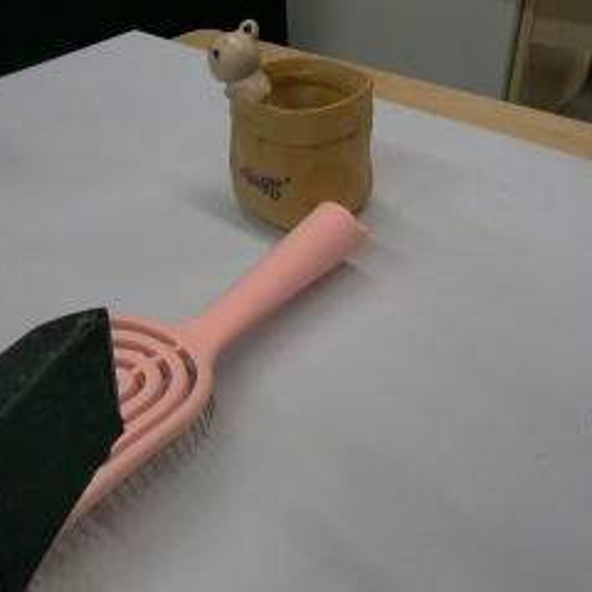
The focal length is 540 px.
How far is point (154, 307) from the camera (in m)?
0.274
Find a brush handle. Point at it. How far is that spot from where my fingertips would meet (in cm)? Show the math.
Where the fingertips would meet: at (349, 327), depth ~ 11.2 cm
Brush handle: at (329, 235), depth ~ 25.7 cm
Forward = object depth - fingertip depth = 25.7 - 11.2 = 14.5 cm
Right of the fingertips ~ 0.2 cm
Down from the fingertips ~ -3.5 cm
Total distance = sqrt(forward**2 + right**2 + down**2) = sqrt(14.5**2 + 0.2**2 + (-3.5)**2) = 14.9 cm
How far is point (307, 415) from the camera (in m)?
0.220
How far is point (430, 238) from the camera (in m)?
0.301
